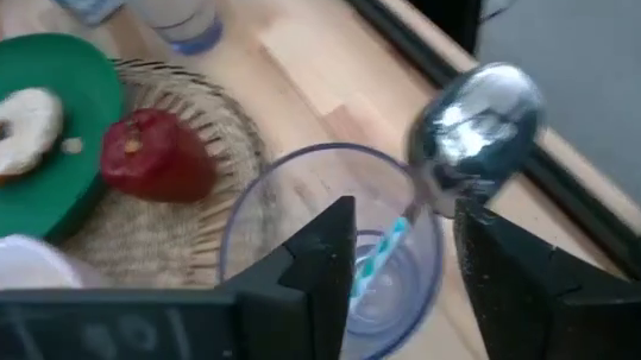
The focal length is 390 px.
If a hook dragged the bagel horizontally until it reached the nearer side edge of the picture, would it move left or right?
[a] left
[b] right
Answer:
a
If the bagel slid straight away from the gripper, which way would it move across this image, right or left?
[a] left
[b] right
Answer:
a
